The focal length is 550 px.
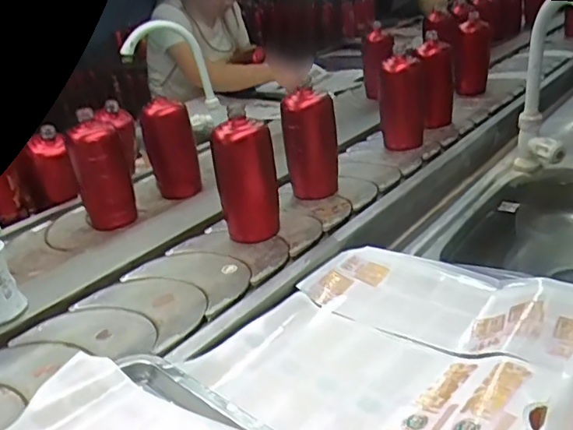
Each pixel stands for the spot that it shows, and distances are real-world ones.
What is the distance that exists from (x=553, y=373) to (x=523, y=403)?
44 millimetres

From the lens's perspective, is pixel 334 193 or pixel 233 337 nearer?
pixel 233 337

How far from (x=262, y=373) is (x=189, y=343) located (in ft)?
0.270

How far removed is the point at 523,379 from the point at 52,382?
15.81 inches

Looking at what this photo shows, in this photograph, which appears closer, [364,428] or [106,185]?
[364,428]

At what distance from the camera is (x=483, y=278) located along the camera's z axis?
634 mm

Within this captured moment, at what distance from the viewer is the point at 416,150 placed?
3.581 feet

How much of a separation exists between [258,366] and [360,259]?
22.1cm

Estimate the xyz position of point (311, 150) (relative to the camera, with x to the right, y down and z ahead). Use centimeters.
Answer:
(4.1, -10.5, 89.7)

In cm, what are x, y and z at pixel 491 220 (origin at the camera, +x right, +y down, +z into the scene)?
(33.2, 0.9, 89.1)

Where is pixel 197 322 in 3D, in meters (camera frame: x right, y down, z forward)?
(-0.098, 0.119, 0.609)

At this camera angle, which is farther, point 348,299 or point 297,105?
point 297,105

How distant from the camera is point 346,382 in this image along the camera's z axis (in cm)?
52.2

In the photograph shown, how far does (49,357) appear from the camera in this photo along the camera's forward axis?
1.970 feet

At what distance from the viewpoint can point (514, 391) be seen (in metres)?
0.443

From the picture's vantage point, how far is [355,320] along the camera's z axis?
60.9 cm

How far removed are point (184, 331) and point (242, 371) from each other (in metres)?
0.088

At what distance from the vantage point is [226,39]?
79.10 inches

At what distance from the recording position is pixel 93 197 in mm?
900

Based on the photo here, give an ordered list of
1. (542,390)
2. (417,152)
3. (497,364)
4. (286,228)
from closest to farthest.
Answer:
(542,390) < (497,364) < (286,228) < (417,152)

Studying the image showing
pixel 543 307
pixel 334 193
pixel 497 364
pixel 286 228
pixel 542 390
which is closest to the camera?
pixel 542 390

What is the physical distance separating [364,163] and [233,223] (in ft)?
1.215

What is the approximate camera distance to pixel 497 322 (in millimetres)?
549
